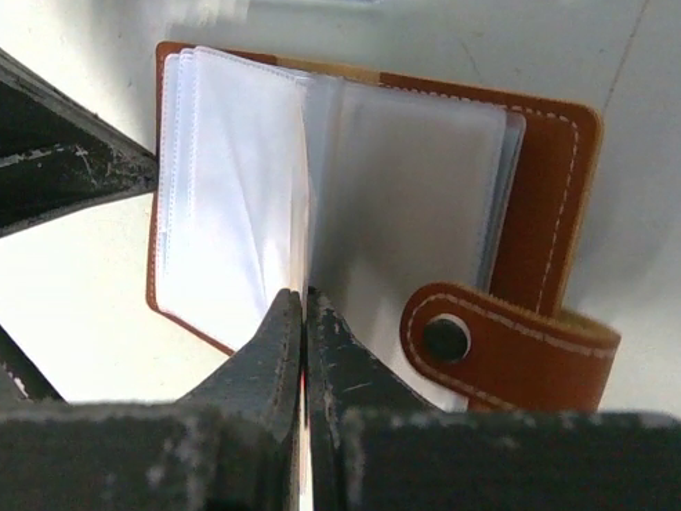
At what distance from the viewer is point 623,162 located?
129 millimetres

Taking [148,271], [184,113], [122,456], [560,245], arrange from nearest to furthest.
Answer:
1. [122,456]
2. [560,245]
3. [184,113]
4. [148,271]

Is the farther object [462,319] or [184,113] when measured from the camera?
[184,113]

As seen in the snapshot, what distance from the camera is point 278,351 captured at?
10.2 cm

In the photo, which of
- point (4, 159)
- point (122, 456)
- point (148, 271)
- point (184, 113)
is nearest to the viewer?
point (122, 456)

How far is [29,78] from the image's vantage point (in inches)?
6.94

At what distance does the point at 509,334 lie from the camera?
0.436 ft

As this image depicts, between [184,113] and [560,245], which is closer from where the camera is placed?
[560,245]

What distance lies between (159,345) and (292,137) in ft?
0.391

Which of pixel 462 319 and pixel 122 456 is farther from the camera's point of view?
pixel 462 319

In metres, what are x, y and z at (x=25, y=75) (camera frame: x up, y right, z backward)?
(0.056, -0.098, -0.176)

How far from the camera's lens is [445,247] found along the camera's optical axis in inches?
5.81

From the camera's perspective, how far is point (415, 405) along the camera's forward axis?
82 mm

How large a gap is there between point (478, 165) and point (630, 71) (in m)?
0.036

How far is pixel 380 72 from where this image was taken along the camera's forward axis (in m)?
0.159

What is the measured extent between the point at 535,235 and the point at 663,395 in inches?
1.70

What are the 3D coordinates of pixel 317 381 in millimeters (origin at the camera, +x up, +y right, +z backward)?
(-19, -4, -91)

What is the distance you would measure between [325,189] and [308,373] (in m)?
0.074

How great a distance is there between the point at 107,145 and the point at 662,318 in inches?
6.72

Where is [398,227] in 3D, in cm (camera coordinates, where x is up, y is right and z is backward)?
(0.7, 1.5, -15.3)

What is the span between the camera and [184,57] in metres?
0.193

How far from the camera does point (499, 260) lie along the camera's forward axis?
14.6cm
